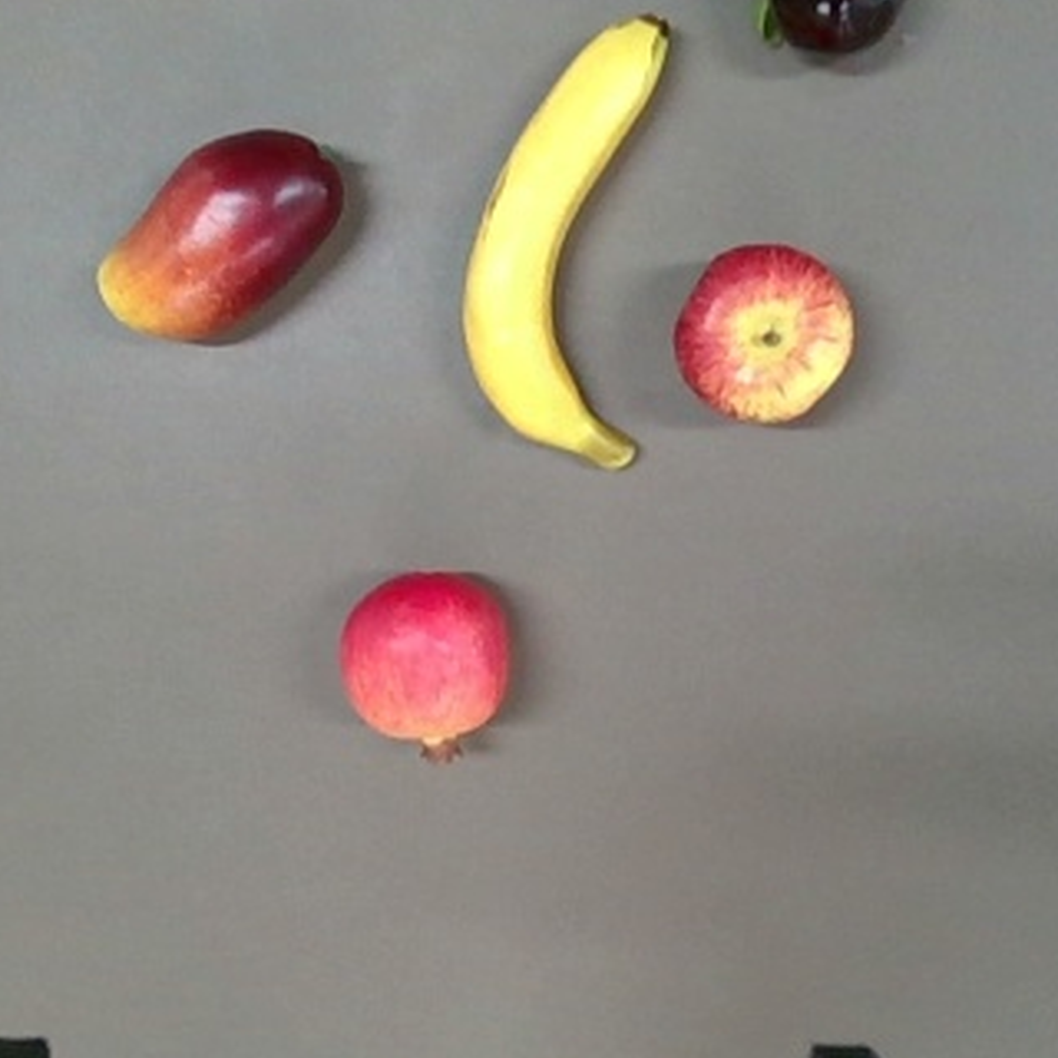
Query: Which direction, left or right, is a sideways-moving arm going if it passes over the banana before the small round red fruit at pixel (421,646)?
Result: left
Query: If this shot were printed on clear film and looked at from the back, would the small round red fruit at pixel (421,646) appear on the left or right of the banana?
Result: right
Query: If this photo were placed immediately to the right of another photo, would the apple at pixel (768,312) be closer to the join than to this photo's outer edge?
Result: no
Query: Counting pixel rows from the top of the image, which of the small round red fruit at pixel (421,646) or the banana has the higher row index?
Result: the small round red fruit
